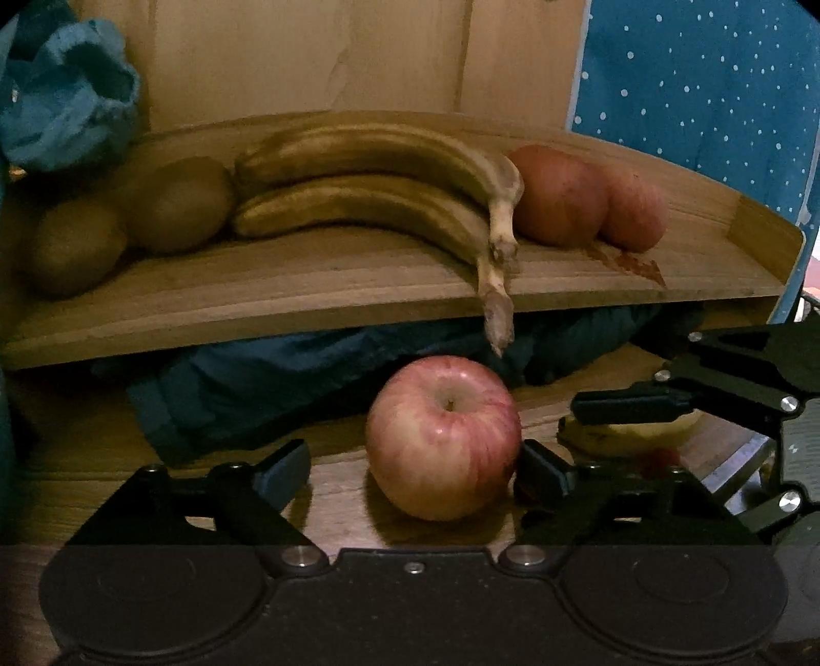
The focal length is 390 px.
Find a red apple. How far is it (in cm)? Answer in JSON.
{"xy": [442, 424], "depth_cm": 12.8}
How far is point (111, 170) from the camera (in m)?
0.144
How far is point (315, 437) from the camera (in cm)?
17.9
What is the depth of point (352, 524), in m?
0.148
